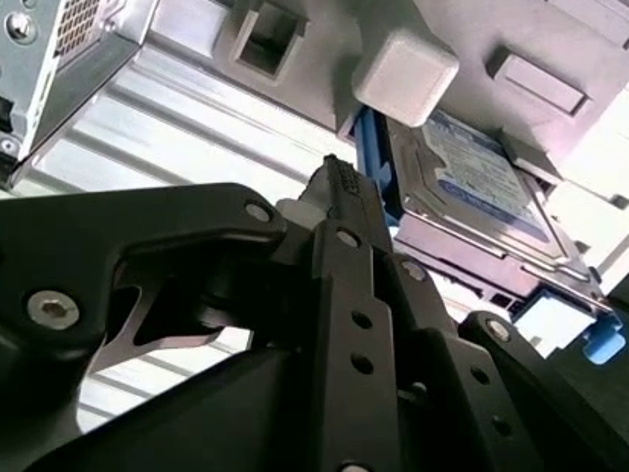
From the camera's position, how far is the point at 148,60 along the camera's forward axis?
351 millimetres

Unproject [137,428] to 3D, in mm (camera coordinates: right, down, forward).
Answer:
(-20, 22, 67)

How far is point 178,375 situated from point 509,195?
309 mm

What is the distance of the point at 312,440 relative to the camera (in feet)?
0.22

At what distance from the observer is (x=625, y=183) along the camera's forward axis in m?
0.39

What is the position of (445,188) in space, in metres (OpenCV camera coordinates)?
(0.055, -0.020, 0.255)

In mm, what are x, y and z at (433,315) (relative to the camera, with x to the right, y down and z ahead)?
(22, 15, 114)

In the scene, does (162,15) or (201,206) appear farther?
(162,15)

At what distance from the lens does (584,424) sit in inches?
4.00

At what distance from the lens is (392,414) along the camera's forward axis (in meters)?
0.08

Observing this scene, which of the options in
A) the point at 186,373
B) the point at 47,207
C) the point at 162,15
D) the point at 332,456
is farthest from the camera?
the point at 186,373

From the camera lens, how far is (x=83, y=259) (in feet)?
0.27

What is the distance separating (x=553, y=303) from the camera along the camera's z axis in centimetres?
23.9

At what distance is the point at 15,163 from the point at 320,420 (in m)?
0.17

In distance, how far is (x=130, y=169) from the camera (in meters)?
0.39

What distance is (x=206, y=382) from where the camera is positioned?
0.08m

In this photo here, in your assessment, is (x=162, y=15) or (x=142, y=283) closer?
(x=142, y=283)

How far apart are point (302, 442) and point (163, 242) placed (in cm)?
4.0

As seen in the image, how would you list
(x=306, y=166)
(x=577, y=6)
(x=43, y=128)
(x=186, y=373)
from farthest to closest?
(x=186, y=373) → (x=306, y=166) → (x=577, y=6) → (x=43, y=128)

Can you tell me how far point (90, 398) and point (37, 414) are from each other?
462 millimetres

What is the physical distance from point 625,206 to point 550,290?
195mm

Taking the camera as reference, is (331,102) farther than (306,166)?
No

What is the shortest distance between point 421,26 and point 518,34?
0.481 ft
